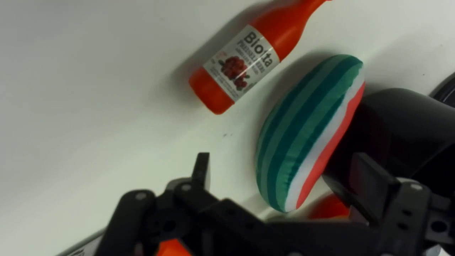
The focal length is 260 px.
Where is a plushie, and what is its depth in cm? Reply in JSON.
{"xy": [302, 135], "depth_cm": 17.2}
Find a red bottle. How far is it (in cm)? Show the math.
Position in the image: (245, 60)
Edges: (243, 28), (277, 65)
Span in pixels = √((277 - 243)² + (65 - 28)²) = 50 px
Real span ≈ 3.0 cm
Distance = focal length · real span / span in pixels = 260 · 3.0 / 50 = 15.6 cm
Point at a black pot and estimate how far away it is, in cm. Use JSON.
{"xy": [394, 117], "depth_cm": 18.2}
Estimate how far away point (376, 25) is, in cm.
19.8
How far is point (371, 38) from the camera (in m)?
0.202
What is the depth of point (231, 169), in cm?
22.3
